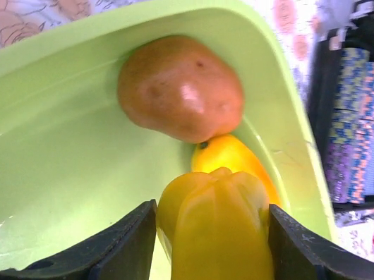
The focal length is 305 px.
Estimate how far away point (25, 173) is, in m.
0.187
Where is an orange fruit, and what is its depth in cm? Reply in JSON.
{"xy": [232, 156], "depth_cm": 23.4}
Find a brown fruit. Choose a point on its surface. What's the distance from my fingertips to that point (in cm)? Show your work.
Where the fingertips would meet: pixel (210, 210), depth ≈ 14.9 cm
Brown fruit: pixel (179, 86), depth ≈ 18.5 cm
Forward = object depth − fingertip depth = 18.5 − 14.9 = 3.6 cm
Right of the fingertips ≈ -2.0 cm
Down from the fingertips ≈ -7.0 cm
Total distance = √(forward² + right² + down²) = √(3.6² + (-2.0)² + (-7.0)²) = 8.1 cm
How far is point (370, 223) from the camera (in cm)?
51.0
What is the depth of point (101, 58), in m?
0.183
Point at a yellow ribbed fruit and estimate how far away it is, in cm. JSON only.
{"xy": [221, 261], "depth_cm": 11.1}
